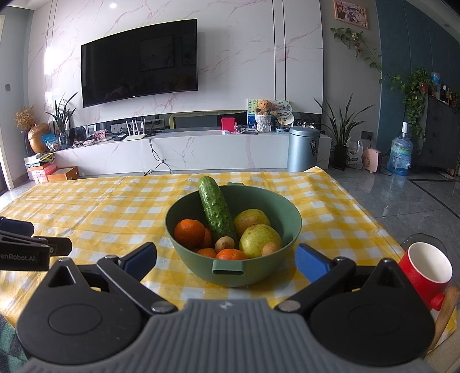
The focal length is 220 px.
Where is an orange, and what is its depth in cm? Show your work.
Location: (189, 232)
Opposite edges: (177, 224), (202, 241)
Size in pixels = sqrt((202 - 177)**2 + (241 - 224)**2) = 30 px
True size ~ 4.2 cm
Depth = focal length * true size / size in pixels = 220 * 4.2 / 30 = 30.8 cm
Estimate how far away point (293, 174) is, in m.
0.65
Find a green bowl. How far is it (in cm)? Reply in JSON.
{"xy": [232, 273], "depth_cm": 21.2}
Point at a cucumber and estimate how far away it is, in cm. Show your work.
Location: (219, 219)
Opposite edges: (206, 216), (228, 209)
Size in pixels = sqrt((228 - 206)**2 + (216 - 209)**2) = 23 px
True size ~ 3.6 cm
Depth = focal length * true size / size in pixels = 220 * 3.6 / 23 = 34.4 cm
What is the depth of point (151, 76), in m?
1.63
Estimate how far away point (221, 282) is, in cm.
25.8
